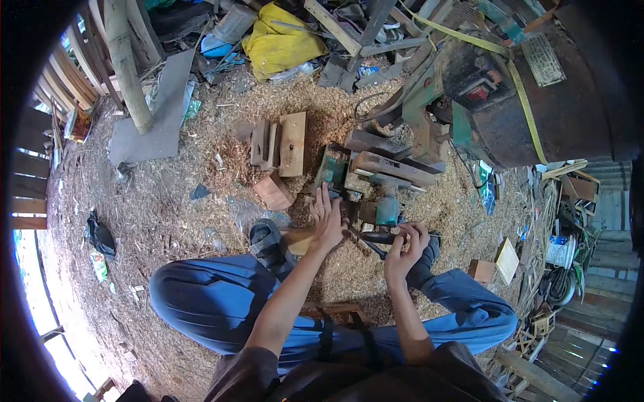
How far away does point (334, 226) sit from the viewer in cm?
52.6

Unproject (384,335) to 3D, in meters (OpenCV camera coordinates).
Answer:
(0.134, 0.315, 0.424)

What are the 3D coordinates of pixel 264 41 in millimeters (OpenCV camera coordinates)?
(-247, -629, 568)

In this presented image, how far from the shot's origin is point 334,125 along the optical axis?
0.626 m

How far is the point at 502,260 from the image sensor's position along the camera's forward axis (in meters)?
0.848

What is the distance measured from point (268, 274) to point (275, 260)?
0.176 ft

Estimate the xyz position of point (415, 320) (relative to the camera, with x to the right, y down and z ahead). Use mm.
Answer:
(182, 243, 365)

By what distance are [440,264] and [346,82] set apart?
2.767ft

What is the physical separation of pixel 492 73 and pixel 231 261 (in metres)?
0.589

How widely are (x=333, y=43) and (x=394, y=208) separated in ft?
2.320

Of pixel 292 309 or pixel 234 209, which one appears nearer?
pixel 292 309

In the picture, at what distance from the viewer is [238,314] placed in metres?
0.317

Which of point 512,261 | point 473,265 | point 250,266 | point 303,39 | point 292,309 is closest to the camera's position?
point 292,309

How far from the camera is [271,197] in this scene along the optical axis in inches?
24.28

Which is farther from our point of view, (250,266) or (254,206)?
(254,206)

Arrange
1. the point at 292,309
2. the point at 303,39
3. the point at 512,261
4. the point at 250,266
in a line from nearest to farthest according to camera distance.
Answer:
the point at 292,309 < the point at 250,266 < the point at 303,39 < the point at 512,261

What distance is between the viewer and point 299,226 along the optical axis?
68.6 cm

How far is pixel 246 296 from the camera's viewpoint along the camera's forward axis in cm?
35.3

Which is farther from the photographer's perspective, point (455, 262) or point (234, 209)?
point (455, 262)

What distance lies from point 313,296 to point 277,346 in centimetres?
44.9

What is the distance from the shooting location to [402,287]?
1.299ft

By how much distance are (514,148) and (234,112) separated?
2.628ft

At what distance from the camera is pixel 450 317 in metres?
0.439
